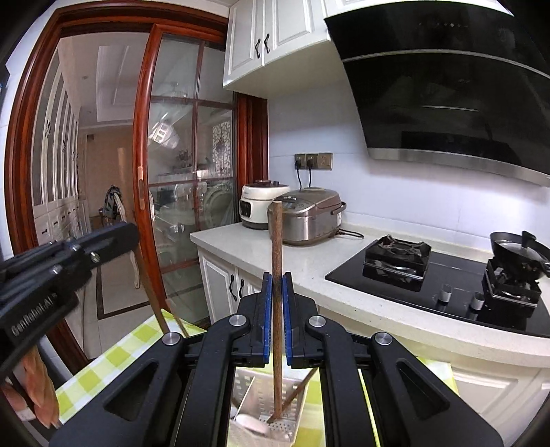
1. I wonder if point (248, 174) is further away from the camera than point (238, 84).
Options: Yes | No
Yes
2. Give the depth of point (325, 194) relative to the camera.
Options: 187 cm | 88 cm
88 cm
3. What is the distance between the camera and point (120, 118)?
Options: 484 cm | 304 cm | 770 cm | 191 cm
304 cm
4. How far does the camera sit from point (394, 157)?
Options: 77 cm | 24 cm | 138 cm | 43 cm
77 cm
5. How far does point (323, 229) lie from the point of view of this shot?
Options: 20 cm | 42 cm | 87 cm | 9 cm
87 cm
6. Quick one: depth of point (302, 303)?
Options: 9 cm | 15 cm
9 cm
